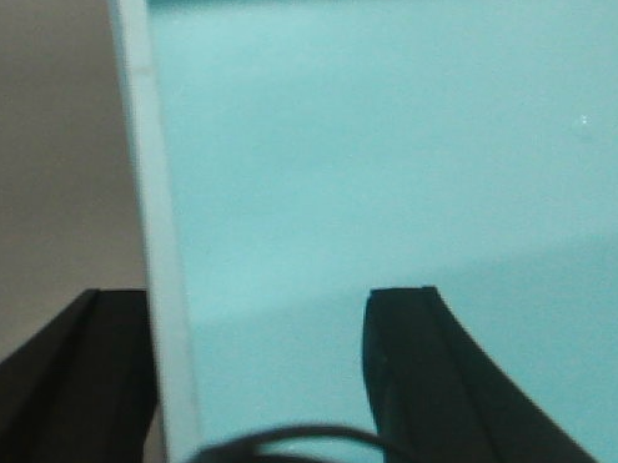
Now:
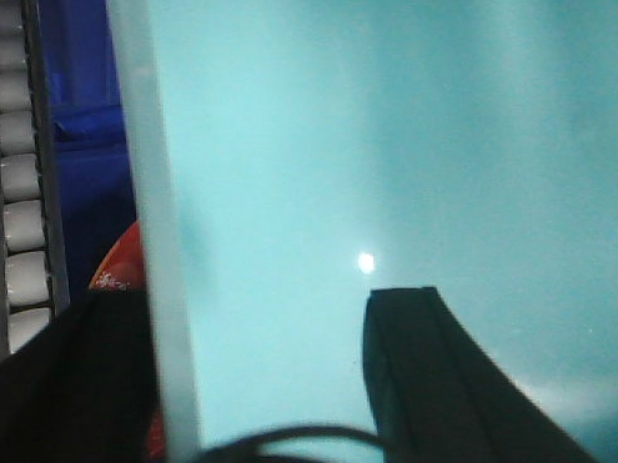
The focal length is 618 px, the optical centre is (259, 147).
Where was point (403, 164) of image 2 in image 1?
[407, 165]
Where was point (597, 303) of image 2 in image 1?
[603, 306]
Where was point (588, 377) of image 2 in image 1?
[595, 381]
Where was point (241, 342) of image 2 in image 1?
[243, 347]
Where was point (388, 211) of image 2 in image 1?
[392, 213]
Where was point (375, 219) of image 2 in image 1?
[378, 221]
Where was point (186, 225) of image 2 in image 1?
[187, 228]
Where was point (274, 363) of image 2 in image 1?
[276, 368]
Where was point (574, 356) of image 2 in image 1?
[581, 360]
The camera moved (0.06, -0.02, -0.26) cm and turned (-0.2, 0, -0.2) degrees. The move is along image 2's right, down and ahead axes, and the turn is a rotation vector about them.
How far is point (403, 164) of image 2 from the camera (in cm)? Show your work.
In image 1: (407, 165)
Lens distortion: small
Without the rotation = (407, 165) rotated by (0.2, 0, 0.2) degrees = (407, 163)
Disparity in x = 407 - 403 = 4 px, too small to triangulate
Estimated depth ~ 21.3 cm
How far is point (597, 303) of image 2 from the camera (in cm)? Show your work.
In image 1: (603, 306)
Lens distortion: small
Without the rotation = (603, 306) rotated by (0.2, 0, 0.2) degrees = (602, 305)
Disparity in x = 602 - 597 = 5 px, too small to triangulate
Estimated depth ~ 21.2 cm
